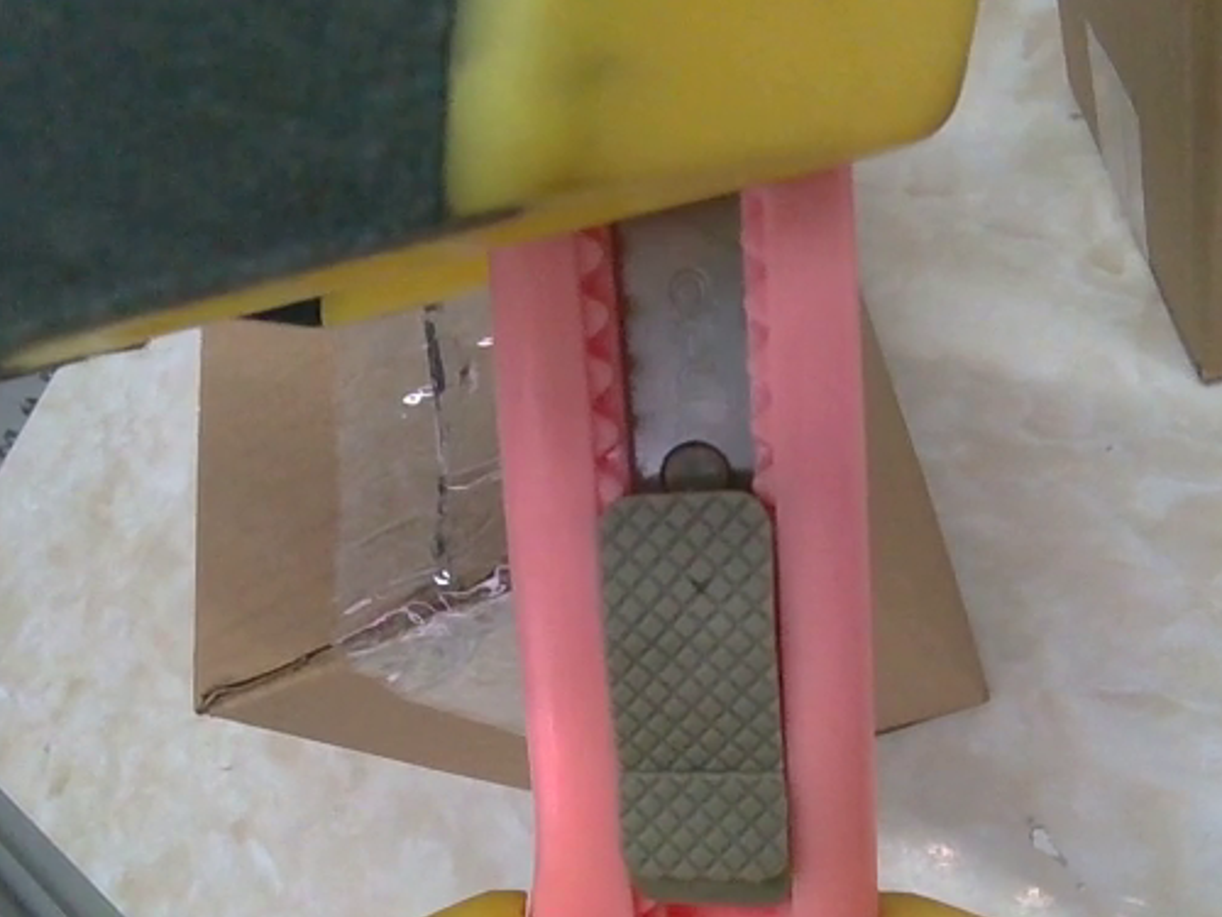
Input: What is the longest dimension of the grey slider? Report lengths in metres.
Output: 0.032
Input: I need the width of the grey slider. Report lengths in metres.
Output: 0.013
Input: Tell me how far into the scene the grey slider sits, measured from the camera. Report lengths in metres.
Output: 0.070
